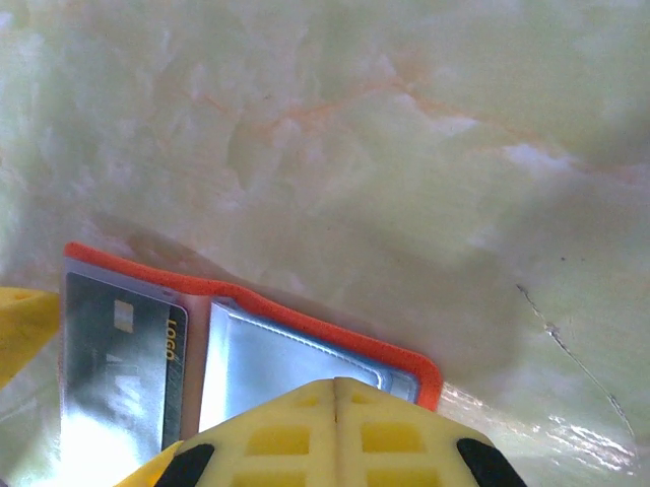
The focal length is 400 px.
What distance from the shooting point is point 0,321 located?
155mm

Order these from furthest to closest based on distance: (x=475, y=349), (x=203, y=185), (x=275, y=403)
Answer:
(x=203, y=185), (x=475, y=349), (x=275, y=403)

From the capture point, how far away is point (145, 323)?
140mm

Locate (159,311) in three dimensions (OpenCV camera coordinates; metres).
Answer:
(-0.058, 0.024, 0.136)

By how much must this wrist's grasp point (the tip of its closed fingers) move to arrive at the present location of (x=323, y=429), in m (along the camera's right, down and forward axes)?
(-0.003, -0.004, -0.025)

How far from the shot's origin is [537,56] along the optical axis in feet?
0.284

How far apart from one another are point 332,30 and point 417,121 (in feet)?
0.115

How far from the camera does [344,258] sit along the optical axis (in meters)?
0.116

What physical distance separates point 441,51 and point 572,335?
7.4cm

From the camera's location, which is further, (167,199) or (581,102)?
(167,199)

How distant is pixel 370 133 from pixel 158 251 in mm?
95

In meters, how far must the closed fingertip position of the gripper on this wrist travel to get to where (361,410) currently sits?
0.020

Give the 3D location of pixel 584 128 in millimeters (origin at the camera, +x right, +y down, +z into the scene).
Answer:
(55, -25, 84)

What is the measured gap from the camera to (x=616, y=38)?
0.080 metres

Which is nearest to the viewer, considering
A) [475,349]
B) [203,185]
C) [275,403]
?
[275,403]

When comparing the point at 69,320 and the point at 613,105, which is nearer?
the point at 613,105

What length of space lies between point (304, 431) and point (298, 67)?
95 mm

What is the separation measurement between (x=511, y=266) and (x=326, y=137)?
60 millimetres

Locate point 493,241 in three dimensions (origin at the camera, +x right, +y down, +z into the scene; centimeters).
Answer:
(4.0, -0.1, 9.6)

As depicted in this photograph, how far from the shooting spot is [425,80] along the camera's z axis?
98 mm

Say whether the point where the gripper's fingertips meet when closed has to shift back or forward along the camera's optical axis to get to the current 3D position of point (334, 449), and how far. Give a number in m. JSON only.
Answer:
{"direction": "back", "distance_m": 0.031}

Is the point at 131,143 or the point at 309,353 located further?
the point at 131,143

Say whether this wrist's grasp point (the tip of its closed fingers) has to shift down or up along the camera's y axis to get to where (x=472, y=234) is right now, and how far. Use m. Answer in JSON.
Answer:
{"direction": "up", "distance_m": 0.039}

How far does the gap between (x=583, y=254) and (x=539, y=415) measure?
0.042 metres

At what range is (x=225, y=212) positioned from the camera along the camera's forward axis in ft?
0.439

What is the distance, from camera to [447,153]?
0.098 metres

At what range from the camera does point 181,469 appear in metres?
0.058
